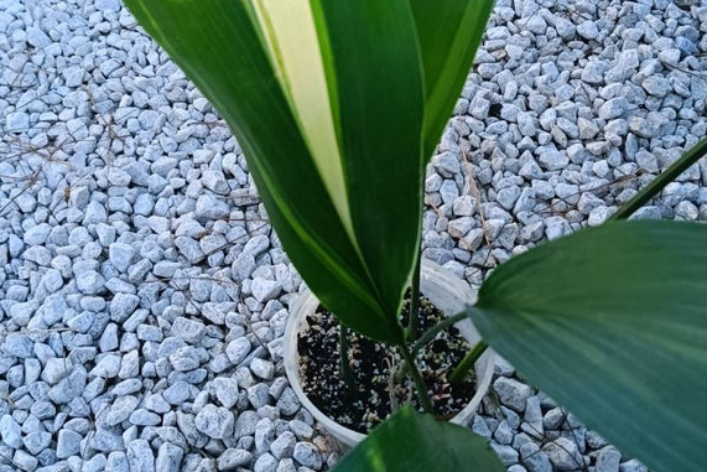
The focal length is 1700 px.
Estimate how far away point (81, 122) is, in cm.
155.3
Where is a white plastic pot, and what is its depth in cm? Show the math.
Location: (435, 292)
Edges: (287, 373), (469, 322)
Size in the image = √((469 − 287)² + (373 − 322)²) = 189 px
True size ≈ 13.7 cm
Distance = focal length × true size / size in the image = 1700 × 13.7 / 189 = 123.2 cm
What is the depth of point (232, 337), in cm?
133.8
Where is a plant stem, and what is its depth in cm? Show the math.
Location: (414, 296)
Edges: (410, 341), (421, 238)
Size in the image = √((421 − 410)² + (341 − 238)²) = 104 px
True size ≈ 6.6 cm
Distance = focal length × true size / size in the image = 1700 × 6.6 / 104 = 107.9 cm
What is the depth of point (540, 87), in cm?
152.2
